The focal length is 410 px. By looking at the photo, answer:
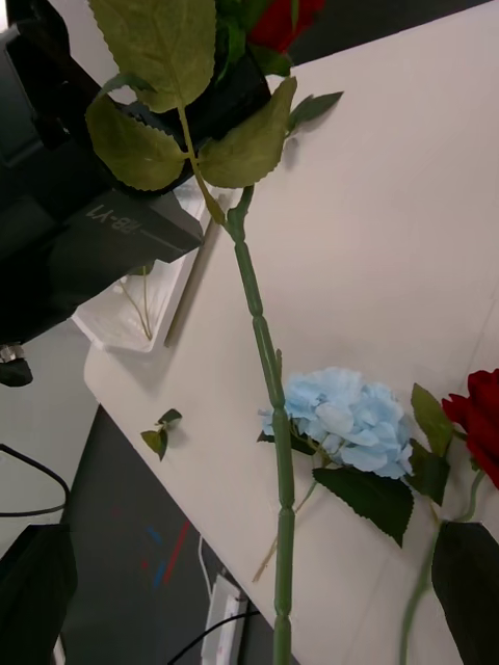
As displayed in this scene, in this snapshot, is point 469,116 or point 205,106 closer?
point 205,106

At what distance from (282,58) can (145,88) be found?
6.5 centimetres

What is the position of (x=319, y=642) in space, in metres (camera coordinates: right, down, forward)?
(0.078, 0.320, 0.417)

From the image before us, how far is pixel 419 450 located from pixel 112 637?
2392 millimetres

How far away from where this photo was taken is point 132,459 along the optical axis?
2284 mm

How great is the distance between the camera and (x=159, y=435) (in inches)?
27.75

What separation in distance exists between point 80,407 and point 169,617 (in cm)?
133.1

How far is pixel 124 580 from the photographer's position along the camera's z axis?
82.49 inches

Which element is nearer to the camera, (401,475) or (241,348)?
(401,475)

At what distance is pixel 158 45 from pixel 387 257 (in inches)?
14.47

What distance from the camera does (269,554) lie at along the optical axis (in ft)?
1.60

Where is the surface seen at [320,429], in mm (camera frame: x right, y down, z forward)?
(73, 92, 391)

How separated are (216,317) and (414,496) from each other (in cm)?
40.3

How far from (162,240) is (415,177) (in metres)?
0.37

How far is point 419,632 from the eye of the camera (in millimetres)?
351

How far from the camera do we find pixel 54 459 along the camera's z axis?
2.57 m

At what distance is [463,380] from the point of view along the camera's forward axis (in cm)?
36.9

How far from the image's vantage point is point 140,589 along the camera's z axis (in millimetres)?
1971

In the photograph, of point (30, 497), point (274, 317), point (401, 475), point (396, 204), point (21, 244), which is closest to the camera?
point (21, 244)

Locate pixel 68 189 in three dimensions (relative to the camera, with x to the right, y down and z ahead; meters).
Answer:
(-0.057, -0.047, 0.131)

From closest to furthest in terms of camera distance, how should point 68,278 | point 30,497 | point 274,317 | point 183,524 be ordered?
1. point 68,278
2. point 274,317
3. point 183,524
4. point 30,497

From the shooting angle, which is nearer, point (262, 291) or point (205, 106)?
point (205, 106)

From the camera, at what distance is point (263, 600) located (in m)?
0.48
